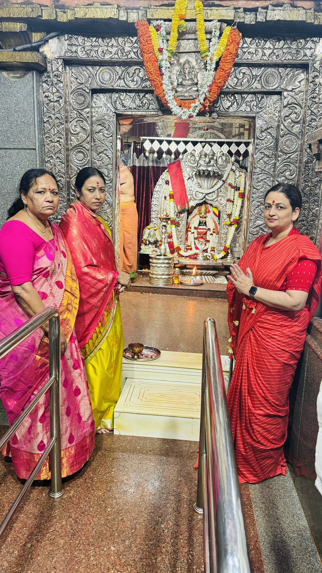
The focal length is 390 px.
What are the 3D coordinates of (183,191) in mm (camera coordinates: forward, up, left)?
(7809, 1891, -448)

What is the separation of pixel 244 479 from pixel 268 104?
3723mm

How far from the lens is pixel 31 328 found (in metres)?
1.50

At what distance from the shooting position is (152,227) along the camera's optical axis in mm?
7922

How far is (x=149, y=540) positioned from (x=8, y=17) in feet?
15.8

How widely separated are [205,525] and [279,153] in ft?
13.2

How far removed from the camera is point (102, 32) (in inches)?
164

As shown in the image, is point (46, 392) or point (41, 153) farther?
point (41, 153)

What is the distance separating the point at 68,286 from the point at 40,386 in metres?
0.58

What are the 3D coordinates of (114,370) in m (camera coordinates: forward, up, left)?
(2.81, -0.60, 0.33)

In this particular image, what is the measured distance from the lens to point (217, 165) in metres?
7.72

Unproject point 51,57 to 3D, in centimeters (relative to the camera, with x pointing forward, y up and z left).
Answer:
(425, 249, 119)

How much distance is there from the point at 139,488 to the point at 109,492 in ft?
0.56

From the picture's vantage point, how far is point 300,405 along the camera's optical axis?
2.41m

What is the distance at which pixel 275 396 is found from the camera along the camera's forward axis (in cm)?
232

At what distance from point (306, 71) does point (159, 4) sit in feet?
5.52

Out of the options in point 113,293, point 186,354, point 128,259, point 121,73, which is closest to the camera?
point 113,293

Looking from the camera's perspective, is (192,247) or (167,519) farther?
(192,247)

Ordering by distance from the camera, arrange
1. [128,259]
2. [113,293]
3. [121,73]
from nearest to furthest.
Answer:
[113,293]
[121,73]
[128,259]

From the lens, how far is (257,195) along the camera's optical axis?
14.6 feet

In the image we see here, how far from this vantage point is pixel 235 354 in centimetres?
282

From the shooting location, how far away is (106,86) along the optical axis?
14.1 feet
